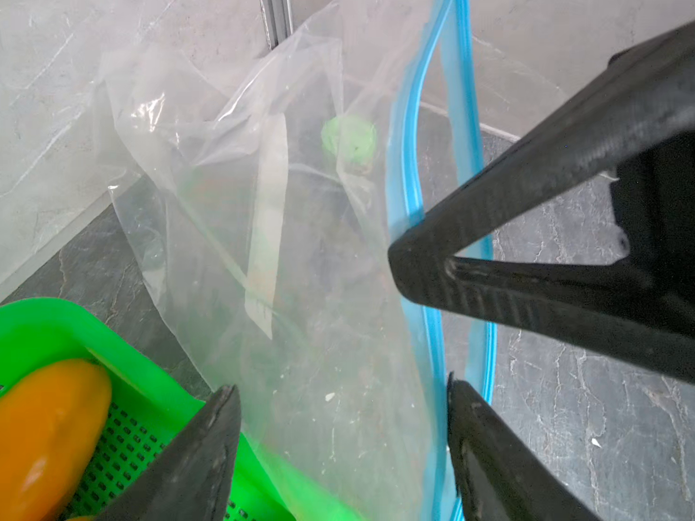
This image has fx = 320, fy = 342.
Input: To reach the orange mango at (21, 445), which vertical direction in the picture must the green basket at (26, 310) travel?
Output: down
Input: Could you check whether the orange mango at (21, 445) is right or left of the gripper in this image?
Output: left
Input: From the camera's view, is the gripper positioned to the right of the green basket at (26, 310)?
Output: Yep.
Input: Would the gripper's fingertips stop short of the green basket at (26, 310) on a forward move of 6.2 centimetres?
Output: Yep.
